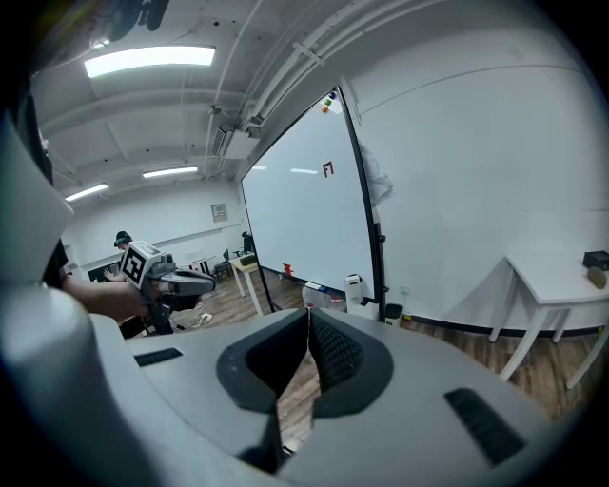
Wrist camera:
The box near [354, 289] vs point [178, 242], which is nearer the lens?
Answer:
Between the box near [354, 289] and point [178, 242], the one closer to the camera is the box near [354, 289].
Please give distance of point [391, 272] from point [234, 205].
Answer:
Measured point to point, point [391, 272] and point [234, 205] are 4.83 meters apart.
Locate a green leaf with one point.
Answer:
This image doesn't seem to have a green leaf in it.
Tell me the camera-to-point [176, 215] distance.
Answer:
The camera sees point [176, 215] at a depth of 3.27 meters.
